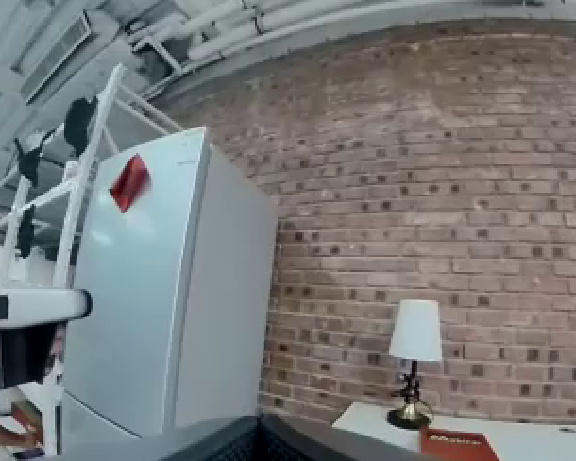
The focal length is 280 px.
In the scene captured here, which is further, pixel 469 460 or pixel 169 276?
pixel 169 276

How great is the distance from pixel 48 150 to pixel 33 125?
1.833 m

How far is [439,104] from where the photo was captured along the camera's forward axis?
118.9 cm

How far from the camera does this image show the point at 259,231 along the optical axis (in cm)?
107.8

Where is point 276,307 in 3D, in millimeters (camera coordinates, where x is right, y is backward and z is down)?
(-47, -1197, 328)

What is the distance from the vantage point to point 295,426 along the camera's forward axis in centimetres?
8.6

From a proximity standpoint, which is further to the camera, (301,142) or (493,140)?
(301,142)

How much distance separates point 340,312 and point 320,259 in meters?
0.236

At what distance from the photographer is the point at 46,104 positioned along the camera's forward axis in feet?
7.183

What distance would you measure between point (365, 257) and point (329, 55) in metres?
1.184

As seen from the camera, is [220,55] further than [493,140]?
Yes

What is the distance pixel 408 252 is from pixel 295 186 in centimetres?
59.0

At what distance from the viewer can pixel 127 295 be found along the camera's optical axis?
0.703 meters

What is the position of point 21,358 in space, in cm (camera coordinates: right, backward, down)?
(-23.6, -17.4, 10.4)

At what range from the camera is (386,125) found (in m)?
1.262

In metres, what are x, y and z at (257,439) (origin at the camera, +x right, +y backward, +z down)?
(-0.010, -0.087, 0.076)

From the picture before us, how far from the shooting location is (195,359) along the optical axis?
0.689 metres

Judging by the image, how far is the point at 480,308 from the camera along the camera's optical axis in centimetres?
88.1

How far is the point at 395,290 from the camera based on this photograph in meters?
1.025

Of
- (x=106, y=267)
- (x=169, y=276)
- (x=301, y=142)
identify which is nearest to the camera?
(x=169, y=276)

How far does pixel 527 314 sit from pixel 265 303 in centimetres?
96.9

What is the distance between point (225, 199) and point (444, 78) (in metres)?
1.160

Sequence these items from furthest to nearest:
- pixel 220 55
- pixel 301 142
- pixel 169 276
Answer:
pixel 220 55 > pixel 301 142 > pixel 169 276
